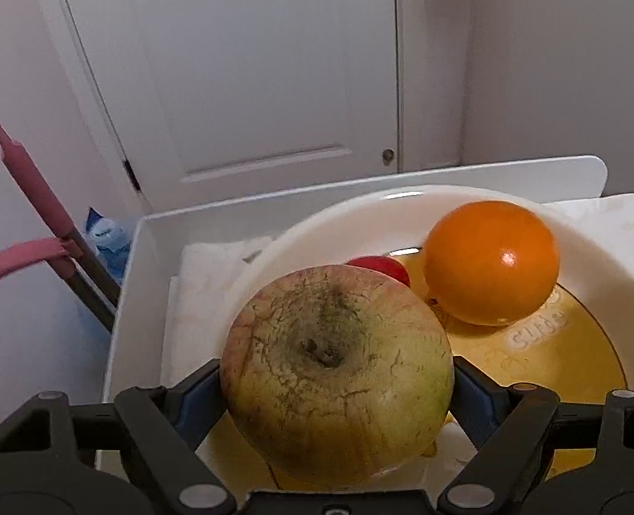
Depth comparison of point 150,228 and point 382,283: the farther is point 150,228.
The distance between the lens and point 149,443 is 0.075 m.
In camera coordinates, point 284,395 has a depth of 0.113 m.
